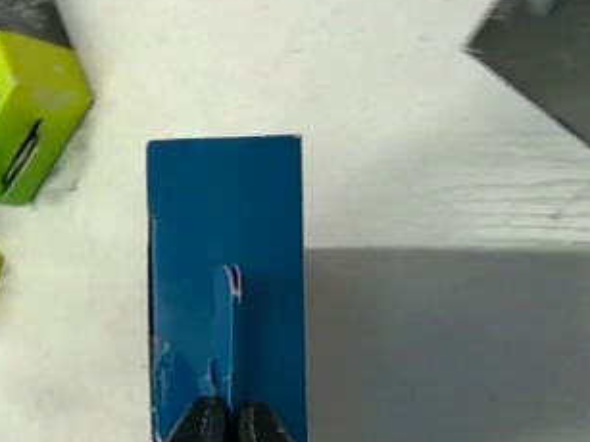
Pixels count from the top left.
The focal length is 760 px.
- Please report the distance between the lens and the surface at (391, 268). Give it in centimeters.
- ~31.3 cm
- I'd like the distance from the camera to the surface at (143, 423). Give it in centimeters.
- ~40.8 cm
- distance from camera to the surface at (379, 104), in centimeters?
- ~32.5 cm
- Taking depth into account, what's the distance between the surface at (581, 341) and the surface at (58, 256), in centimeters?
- ~33.3 cm
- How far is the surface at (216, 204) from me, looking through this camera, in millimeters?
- ~167 mm
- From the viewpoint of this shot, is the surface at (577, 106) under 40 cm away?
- yes
